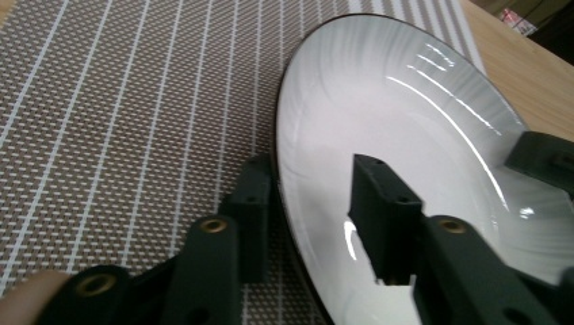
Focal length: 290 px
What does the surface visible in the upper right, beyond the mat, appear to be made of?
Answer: Wood or a wood-like material.
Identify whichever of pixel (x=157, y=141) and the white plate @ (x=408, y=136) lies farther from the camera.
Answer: The white plate @ (x=408, y=136).
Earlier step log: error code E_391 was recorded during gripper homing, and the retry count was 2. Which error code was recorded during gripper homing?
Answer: The error code recorded during gripper homing was E_391.
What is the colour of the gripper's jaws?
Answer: The gripper's jaws are black.
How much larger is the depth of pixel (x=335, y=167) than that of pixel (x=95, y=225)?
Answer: 0.032 m.
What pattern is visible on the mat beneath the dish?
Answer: The mat bears light, roughly parallel stripes over a woven texture.
